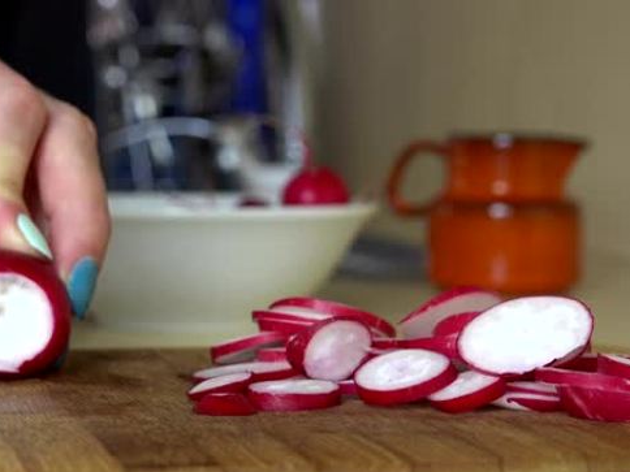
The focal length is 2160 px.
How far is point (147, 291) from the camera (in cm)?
77.7
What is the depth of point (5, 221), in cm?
65.2
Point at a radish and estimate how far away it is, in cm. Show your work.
Pixel: (526, 334)
Opposite edges: (458, 350), (592, 320)
Size in the image = √((592 − 458)² + (350 − 320)²) = 137 px
Real size ≈ 3.8 cm
Distance = focal length × real size / size in the image = 2160 × 3.8 / 137 = 59.9 cm
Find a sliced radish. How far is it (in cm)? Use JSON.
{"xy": [8, 316], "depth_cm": 63.2}
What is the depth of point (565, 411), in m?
0.586
